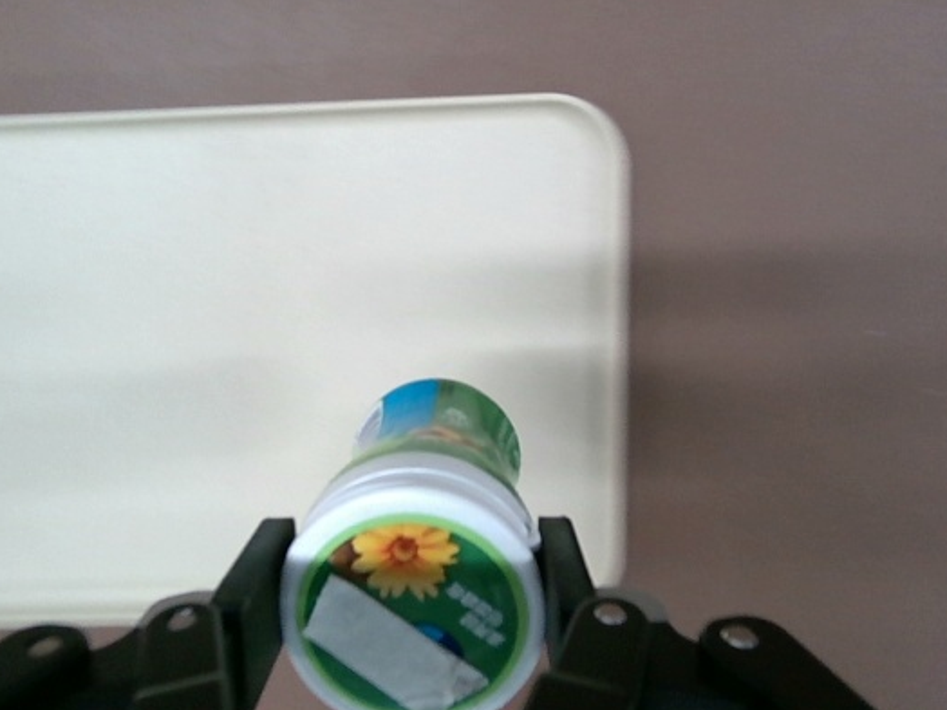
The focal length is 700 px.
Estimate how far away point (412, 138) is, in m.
0.33
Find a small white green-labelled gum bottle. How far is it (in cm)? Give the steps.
Location: (411, 589)
Opposite edges: (288, 556), (532, 556)
Apparent size = 532 − 288 = 244 px
True size ≈ 4.8 cm
Distance = focal length × true size / apparent size = 700 × 4.8 / 244 = 13.8 cm
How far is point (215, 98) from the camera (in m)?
0.33
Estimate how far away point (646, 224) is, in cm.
33.8
